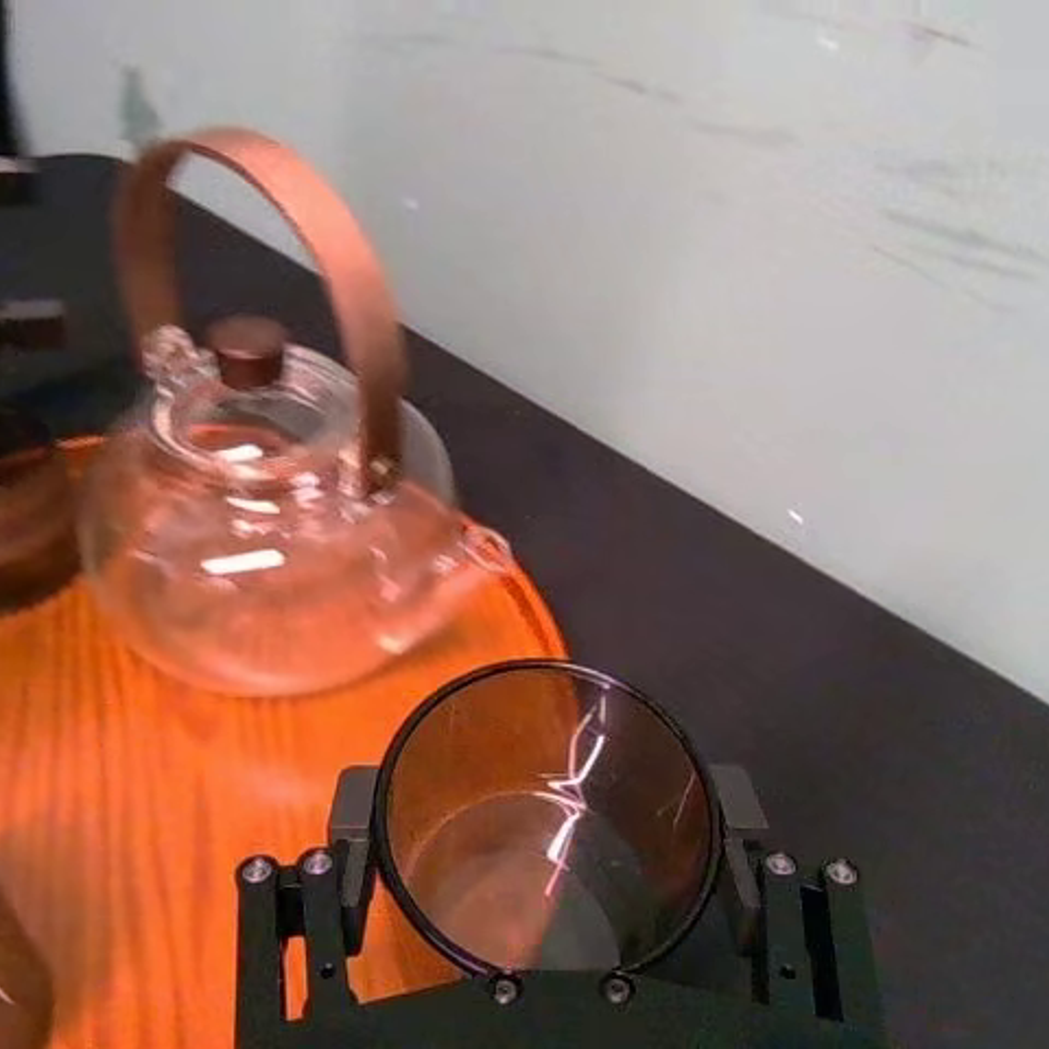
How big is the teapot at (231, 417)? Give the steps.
True span ≈ 18.5 cm
Endpoints: (124, 180), (350, 680)
Span in pixels = √((350 - 124)² + (680 - 180)²) = 549 px
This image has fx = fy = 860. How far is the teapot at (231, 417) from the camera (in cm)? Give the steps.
Distance from the camera = focal length · true span / span in pixels = 860 · 18.5 / 549 = 29.0 cm
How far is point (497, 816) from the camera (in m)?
0.203
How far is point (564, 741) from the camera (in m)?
0.200
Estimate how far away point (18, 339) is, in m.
0.314
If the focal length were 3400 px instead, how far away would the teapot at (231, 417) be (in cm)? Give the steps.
Distance from the camera = focal length · true span / span in pixels = 3400 · 18.5 / 549 = 114.6 cm
